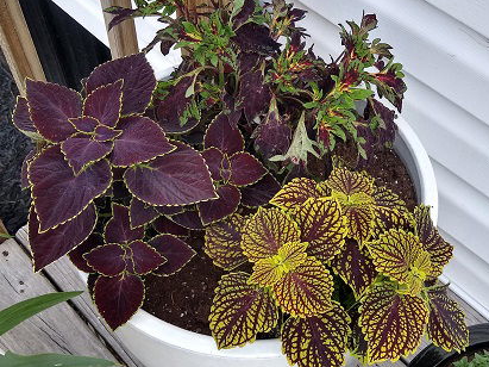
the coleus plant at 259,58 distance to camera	99.0 centimetres
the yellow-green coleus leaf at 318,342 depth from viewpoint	90.9 centimetres
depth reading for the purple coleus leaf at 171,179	91.8 centimetres
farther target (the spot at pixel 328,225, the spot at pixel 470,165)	the spot at pixel 470,165
